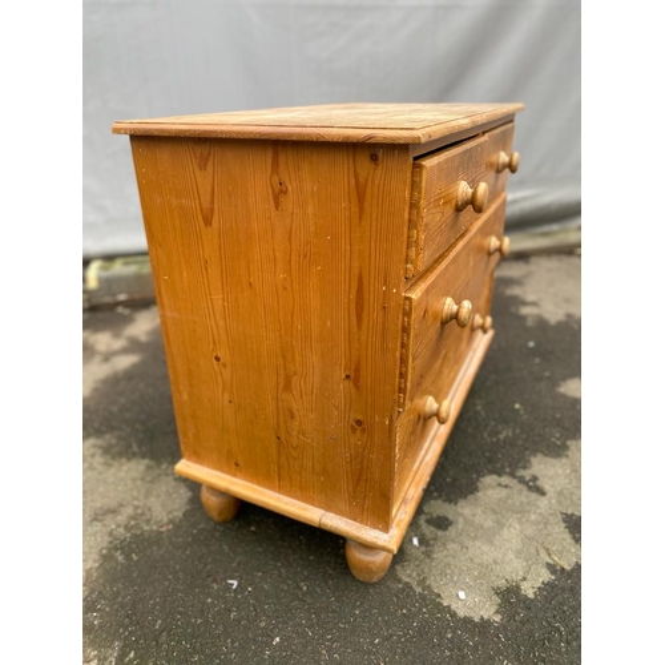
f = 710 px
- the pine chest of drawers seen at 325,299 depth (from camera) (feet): 3.8
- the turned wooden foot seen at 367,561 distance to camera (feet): 4.5
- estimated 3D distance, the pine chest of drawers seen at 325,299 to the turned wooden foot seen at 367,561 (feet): 1.8
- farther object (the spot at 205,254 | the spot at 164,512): spot at 164,512
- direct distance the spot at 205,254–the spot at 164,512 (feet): 2.2
